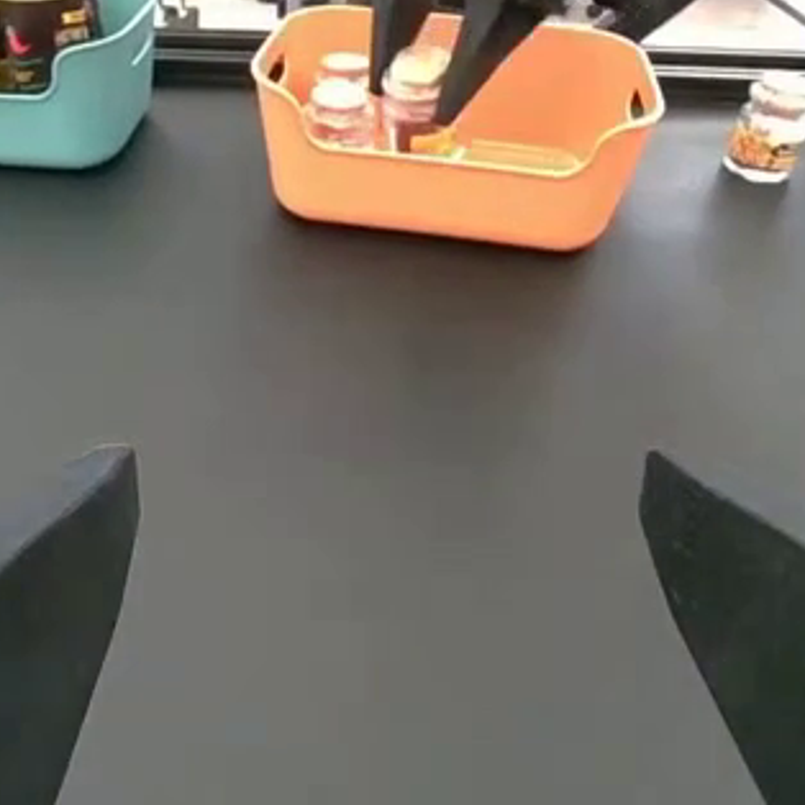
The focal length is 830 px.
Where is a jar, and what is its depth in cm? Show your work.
Location: (778, 116)
Edge pixels: (750, 180), (795, 74)
Size in pixels = sqrt((795 - 750)^2 + (180 - 74)^2) = 115 px
Real size ≈ 6.6 cm
Depth = focal length * real size / size in pixels = 830 * 6.6 / 115 = 47.6 cm
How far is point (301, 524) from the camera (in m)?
0.299
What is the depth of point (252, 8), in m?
3.146
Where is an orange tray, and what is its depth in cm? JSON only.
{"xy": [555, 124], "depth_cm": 51.7}
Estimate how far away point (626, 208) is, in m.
0.487
